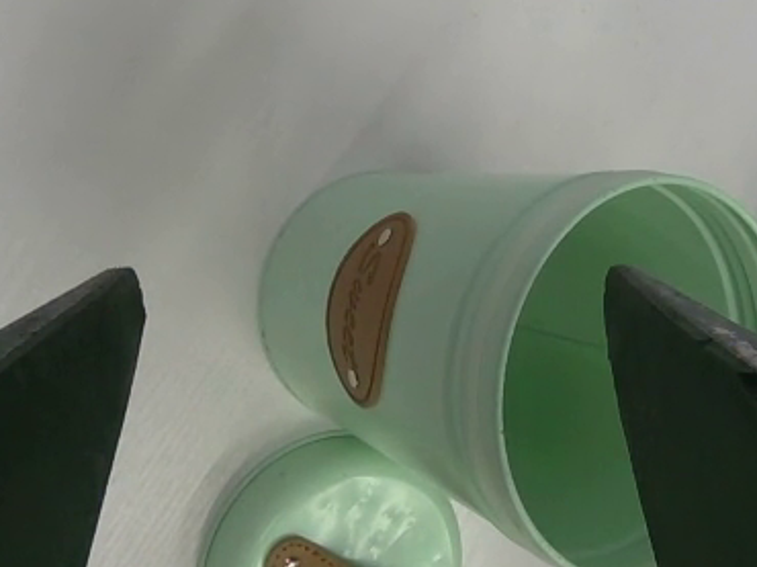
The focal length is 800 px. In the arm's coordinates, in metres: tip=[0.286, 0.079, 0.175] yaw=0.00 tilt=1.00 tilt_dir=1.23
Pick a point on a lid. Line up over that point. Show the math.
Lid: at (330, 565)
Going straight down, the gripper lands at: (172, 247)
Gap right in the image ≈ 0.052 m
Gap up in the image ≈ -0.118 m
Image right, in the arm's axes = (cos(yaw), sin(yaw)) = (cos(0.00), sin(0.00)) = (1.000, 0.000)
Image up, in the arm's axes = (-sin(yaw), cos(yaw)) = (0.000, 1.000)
Move = gap right × image right + gap up × image up = 0.052 × (1.000, 0.000) + (-0.118) × (0.000, 1.000) = (0.052, -0.118) m
New position = tip + move = (0.286, 0.079) + (0.052, -0.118) = (0.338, -0.039) m
Distance to move = √(0.052² + (-0.118)²) = 0.129 m
Already lined up (within 0.02 m)? 0.129 ≥ 0.02, so no
